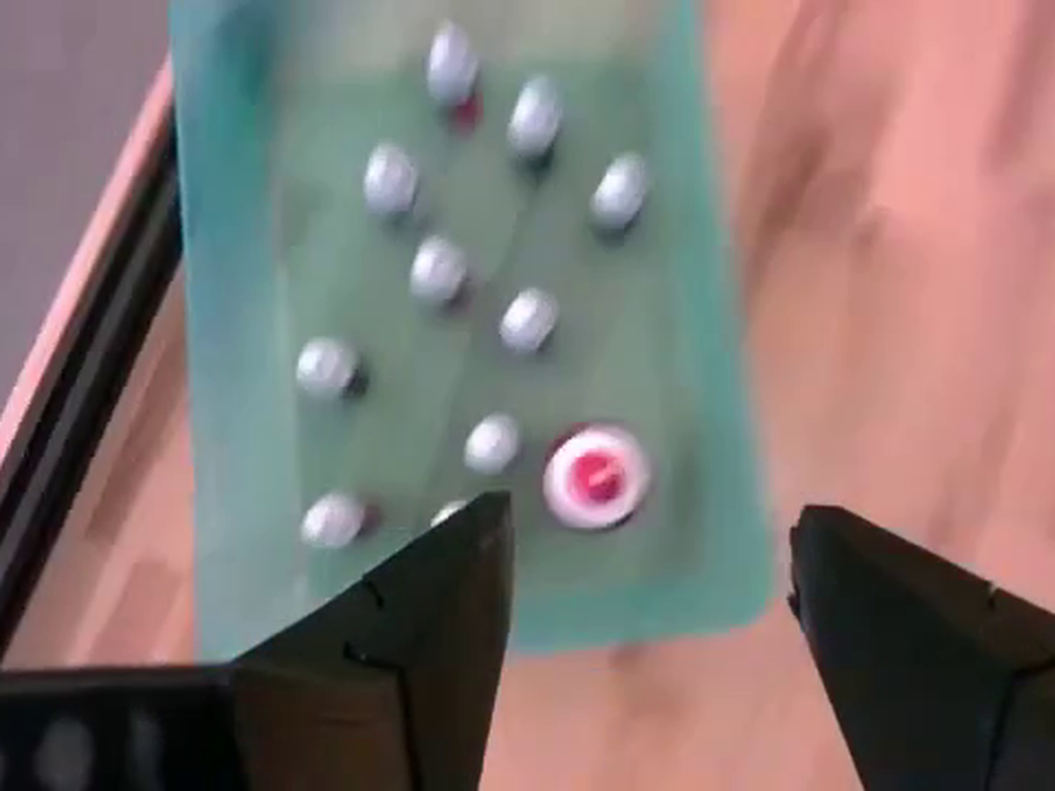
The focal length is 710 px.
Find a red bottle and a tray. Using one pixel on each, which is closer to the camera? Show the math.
Red bottle: pixel (598, 475), depth: about 20.0 cm
Tray: pixel (238, 330), depth: about 26.4 cm
Depths: 20.0 < 26.4
Closer to the camera: red bottle
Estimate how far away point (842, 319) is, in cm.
31.4
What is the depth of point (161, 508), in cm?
29.1
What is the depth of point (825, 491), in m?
0.305
